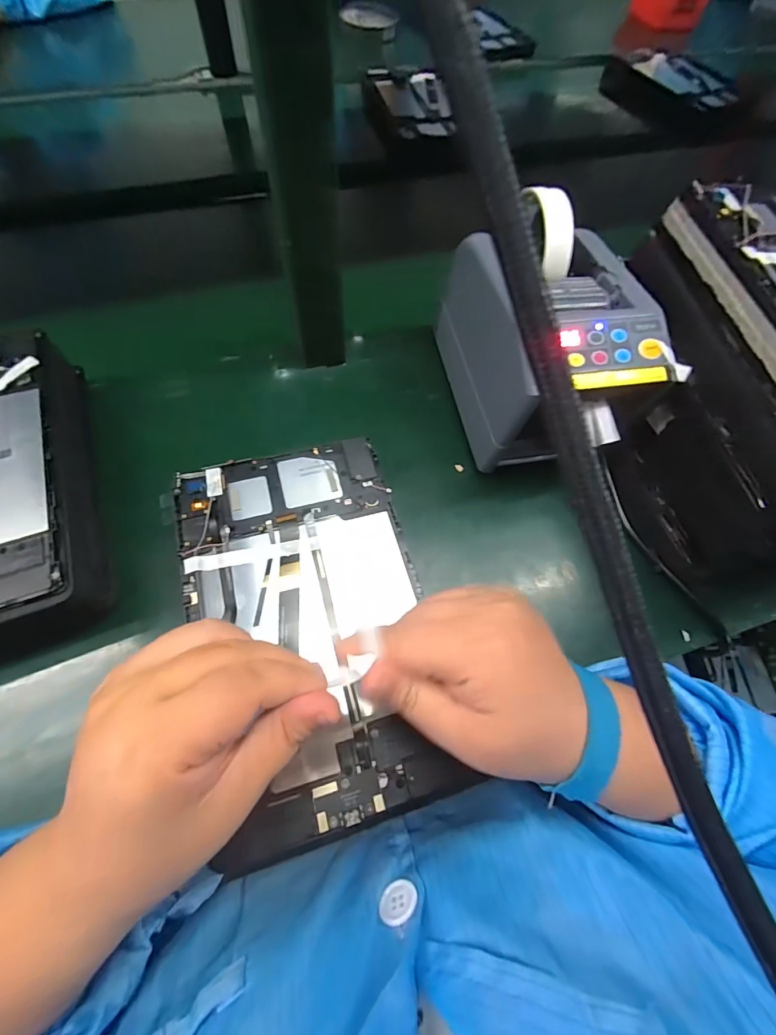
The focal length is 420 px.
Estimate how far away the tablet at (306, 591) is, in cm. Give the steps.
Opposite edges: (232, 461), (351, 834)
Physical size ≈ 24.9 cm
Size in the image = sqrt((351 - 232)^2 + (834 - 461)^2) = 392 px
Depth = focal length * physical size / size in the image = 420 * 24.9 / 392 = 26.7 cm
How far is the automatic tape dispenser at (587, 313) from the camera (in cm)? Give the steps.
Opposite edges: (459, 244), (618, 439)
Physical size ≈ 20.9 cm
Size in the image = sqrt((618 - 459)^2 + (439 - 244)^2) = 252 px
Depth = focal length * physical size / size in the image = 420 * 20.9 / 252 = 34.8 cm
